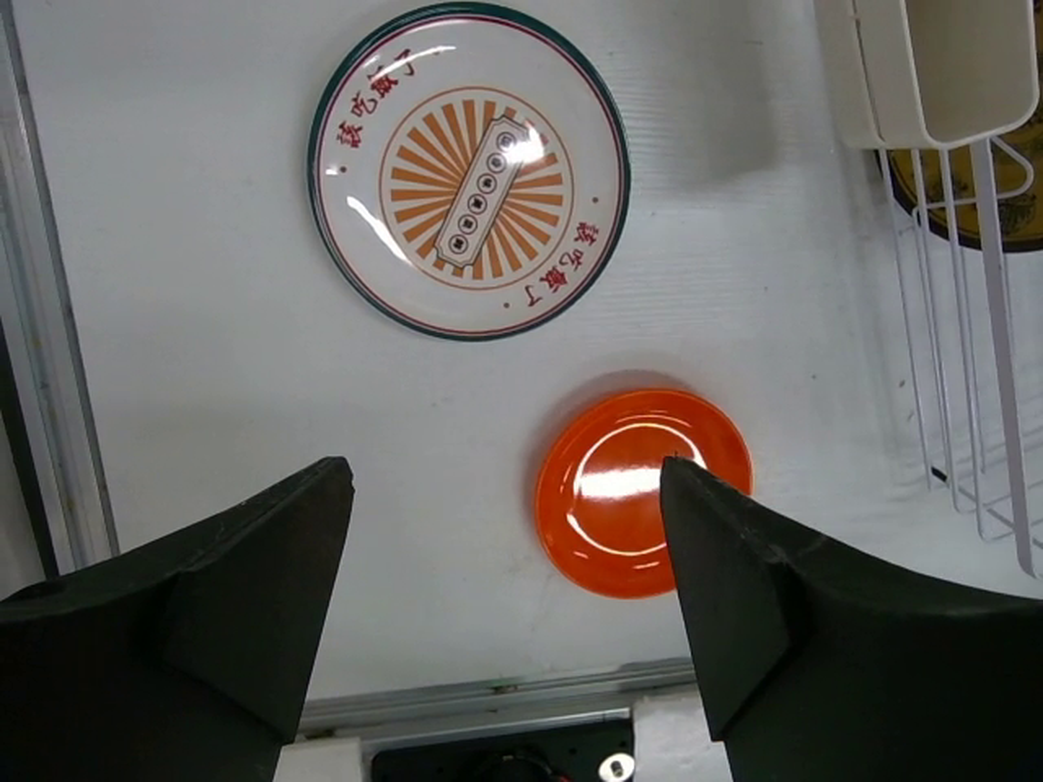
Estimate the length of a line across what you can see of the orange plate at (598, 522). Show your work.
Physical size ~ 14.8 cm
Edge pixels: (565, 575), (706, 401)
Size in pixels = sqrt((706 - 565)**2 + (575 - 401)**2) = 224 px
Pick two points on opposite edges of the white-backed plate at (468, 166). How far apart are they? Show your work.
Physical size ~ 17.8 cm
Edge pixels: (308, 171), (628, 171)
Size in pixels = 628 - 308 = 320 px
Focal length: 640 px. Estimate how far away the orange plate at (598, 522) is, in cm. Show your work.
Depth = focal length * physical size / size in pixels = 640 * 14.8 / 224 = 42.3 cm
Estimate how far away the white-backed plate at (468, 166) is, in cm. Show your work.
Depth = focal length * physical size / size in pixels = 640 * 17.8 / 320 = 35.6 cm
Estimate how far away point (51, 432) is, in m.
0.374
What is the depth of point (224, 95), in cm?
33.6
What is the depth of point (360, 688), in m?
0.444
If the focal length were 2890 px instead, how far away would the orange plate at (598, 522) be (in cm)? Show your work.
Depth = focal length * physical size / size in pixels = 2890 * 14.8 / 224 = 190.9 cm
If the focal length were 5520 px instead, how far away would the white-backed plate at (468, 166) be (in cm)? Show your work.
Depth = focal length * physical size / size in pixels = 5520 * 17.8 / 320 = 307.1 cm
